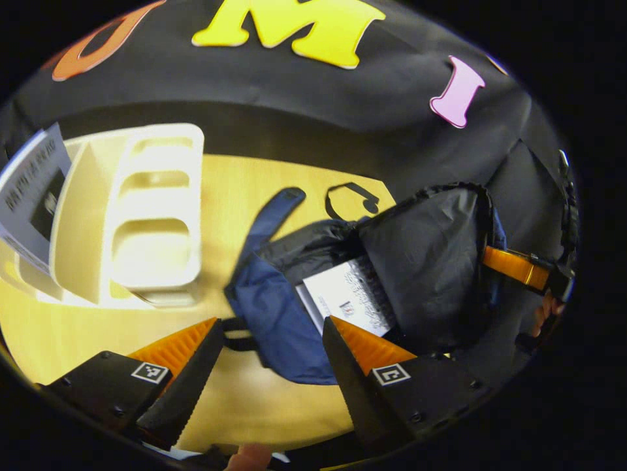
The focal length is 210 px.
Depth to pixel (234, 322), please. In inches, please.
around 10.8 in

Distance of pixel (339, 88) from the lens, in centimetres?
around 31.6 cm

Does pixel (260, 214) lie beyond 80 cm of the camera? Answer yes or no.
no

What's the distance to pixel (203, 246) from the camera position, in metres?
around 0.313 m

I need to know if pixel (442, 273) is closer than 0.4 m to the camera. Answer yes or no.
yes

